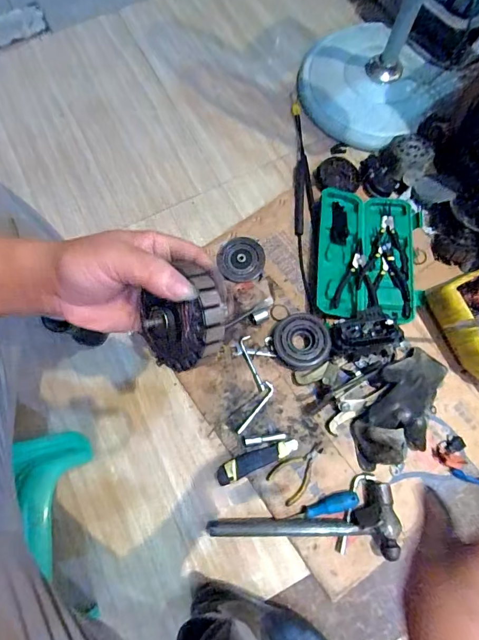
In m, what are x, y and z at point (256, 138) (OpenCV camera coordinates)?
(0.043, -0.477, 1.006)

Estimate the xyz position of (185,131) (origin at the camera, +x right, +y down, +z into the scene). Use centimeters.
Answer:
(-13.8, -48.2, 97.4)

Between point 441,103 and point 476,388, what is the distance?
0.733m

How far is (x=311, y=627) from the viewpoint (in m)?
0.640

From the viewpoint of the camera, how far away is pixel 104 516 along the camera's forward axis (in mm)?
704

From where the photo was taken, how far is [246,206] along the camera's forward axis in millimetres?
920

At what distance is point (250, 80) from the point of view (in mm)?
1066

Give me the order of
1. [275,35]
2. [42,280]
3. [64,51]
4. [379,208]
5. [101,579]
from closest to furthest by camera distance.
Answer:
[42,280], [101,579], [379,208], [64,51], [275,35]

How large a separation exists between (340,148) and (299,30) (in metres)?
0.502

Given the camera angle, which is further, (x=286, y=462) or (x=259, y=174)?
(x=259, y=174)

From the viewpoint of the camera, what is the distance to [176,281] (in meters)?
0.248

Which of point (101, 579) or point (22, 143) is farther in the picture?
point (22, 143)

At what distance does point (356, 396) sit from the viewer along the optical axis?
0.755 meters

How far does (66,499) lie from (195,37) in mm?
1220

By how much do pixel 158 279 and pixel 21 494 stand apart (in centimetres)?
46.0

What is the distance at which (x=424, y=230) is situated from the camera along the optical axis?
0.891 metres

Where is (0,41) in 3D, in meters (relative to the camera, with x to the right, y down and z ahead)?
(-0.679, -0.791, 1.066)

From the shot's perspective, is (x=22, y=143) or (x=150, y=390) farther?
(x=22, y=143)

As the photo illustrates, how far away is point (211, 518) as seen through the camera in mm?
711

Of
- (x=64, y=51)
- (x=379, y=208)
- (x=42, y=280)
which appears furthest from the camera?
(x=64, y=51)

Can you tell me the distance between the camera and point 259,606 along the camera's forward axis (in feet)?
2.029

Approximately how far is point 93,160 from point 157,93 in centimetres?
25.9

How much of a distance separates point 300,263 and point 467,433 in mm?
474
